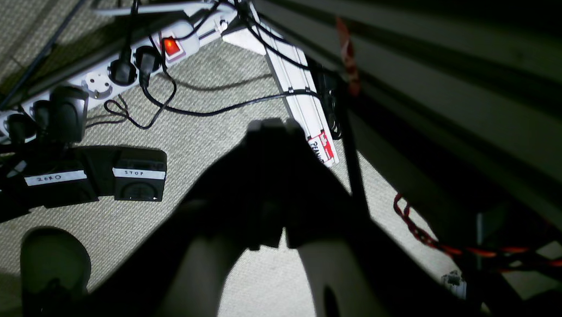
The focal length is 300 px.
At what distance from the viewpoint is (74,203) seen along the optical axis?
557 mm

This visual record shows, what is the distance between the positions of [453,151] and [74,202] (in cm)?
64.5

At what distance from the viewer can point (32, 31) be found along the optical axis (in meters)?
0.435

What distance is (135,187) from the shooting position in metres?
0.585

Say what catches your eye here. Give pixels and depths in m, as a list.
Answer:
- power strip (95, 84): 0.466 m

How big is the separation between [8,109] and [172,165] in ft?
0.936

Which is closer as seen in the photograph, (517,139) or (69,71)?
(517,139)

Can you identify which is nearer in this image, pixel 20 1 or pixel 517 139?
pixel 517 139

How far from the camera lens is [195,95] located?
559mm

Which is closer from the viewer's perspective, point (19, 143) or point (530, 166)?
point (530, 166)

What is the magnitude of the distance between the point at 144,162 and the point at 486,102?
1.919 feet

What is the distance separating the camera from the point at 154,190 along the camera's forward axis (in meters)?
0.602

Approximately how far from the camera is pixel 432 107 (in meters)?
0.112

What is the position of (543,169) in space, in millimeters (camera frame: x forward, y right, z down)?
(79, 68, 3)

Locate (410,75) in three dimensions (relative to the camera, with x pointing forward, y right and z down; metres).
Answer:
(0.114, 0.050, -0.032)

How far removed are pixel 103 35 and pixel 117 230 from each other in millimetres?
424

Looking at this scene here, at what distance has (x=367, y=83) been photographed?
0.501 ft

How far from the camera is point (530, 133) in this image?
77 millimetres
